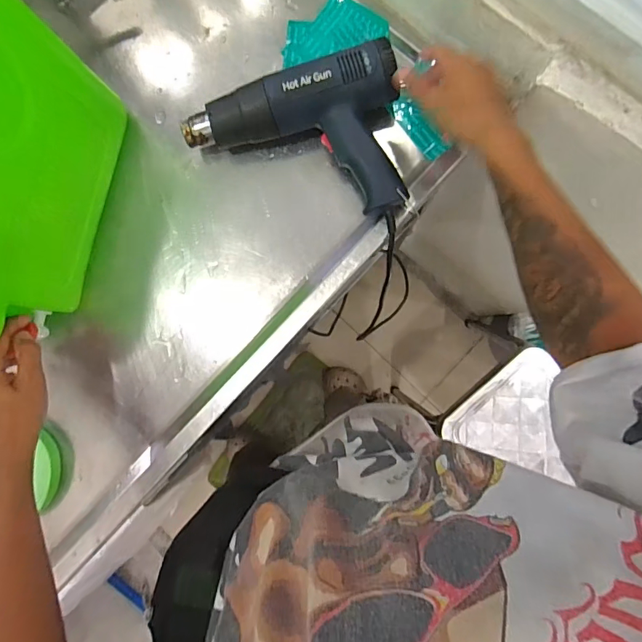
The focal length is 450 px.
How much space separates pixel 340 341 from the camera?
1.395 m

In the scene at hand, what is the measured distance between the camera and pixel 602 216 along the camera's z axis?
0.522 metres

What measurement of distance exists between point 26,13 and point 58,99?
7.2 centimetres

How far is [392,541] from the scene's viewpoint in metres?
0.308

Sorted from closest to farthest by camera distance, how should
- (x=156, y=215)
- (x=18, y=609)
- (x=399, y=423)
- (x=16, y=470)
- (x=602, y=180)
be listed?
(x=18, y=609), (x=16, y=470), (x=602, y=180), (x=156, y=215), (x=399, y=423)

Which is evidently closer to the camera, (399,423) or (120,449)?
(120,449)

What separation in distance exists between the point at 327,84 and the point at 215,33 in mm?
197

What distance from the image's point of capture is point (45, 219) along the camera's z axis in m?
0.420

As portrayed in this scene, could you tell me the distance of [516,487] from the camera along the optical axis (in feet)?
0.998

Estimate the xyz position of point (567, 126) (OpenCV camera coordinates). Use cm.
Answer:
(24.2, -19.4, 42.6)

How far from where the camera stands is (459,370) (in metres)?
1.422

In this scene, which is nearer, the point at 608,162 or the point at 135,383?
the point at 608,162

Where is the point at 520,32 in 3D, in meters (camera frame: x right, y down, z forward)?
(0.193, -0.281, 0.408)

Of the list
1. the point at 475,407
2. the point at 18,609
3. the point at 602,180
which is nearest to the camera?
the point at 18,609

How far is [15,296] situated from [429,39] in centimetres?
53.2

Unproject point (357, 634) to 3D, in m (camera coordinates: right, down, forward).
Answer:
(0.017, 0.153, 0.243)

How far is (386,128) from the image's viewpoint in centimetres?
51.8

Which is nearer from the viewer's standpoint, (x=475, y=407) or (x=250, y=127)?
(x=250, y=127)

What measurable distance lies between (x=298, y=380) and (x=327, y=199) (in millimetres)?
985

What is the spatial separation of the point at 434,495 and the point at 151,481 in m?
0.338

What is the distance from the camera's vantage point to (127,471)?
1.758 feet

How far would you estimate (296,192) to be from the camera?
527 millimetres

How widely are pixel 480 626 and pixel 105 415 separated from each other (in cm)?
47.0
